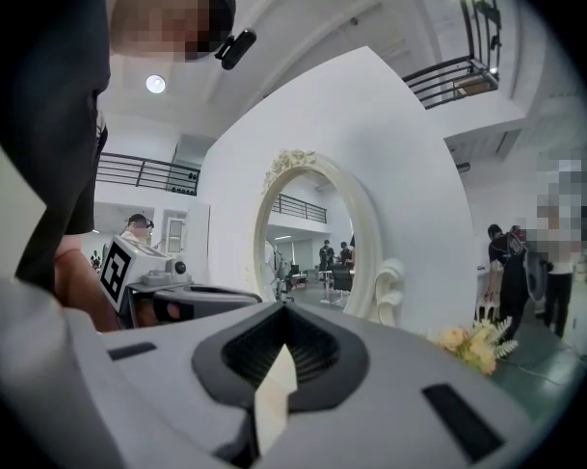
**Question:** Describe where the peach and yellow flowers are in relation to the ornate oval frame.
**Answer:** The flowers are to the right of the ornate oval frame, near its base.

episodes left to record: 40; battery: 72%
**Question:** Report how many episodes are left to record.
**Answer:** There are 40 episodes left to record.

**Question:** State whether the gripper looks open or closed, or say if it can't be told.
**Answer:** It looks closed.

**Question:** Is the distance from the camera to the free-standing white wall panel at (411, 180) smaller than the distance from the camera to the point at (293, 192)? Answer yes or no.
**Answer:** Yes

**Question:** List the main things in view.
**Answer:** In view are a gripper, an oval mirror with an ornate frame, a white wall panel, some flowers, black railings and several people.

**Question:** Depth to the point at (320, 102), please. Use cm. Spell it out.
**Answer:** Forty-six centimetres

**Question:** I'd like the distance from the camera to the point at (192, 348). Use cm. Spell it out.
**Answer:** Four centimetres

